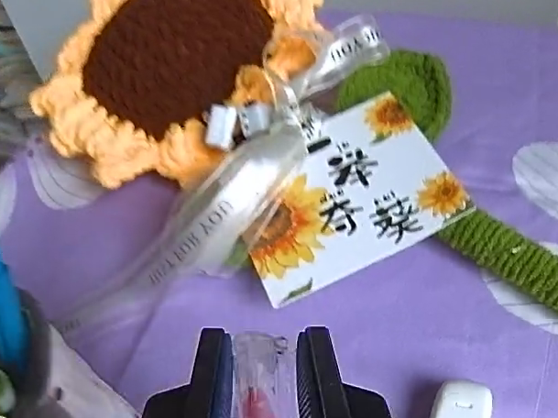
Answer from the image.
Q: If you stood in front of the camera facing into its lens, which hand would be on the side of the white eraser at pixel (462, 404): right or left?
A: Left
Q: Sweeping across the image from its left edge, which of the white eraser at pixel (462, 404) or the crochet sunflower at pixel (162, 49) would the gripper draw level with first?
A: The crochet sunflower
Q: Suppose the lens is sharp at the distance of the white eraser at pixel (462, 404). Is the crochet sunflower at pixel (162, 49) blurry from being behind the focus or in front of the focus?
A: Behind the focus
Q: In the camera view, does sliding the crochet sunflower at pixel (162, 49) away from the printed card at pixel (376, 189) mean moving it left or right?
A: Left
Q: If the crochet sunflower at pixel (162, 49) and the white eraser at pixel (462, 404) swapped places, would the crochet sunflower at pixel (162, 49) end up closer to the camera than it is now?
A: Yes
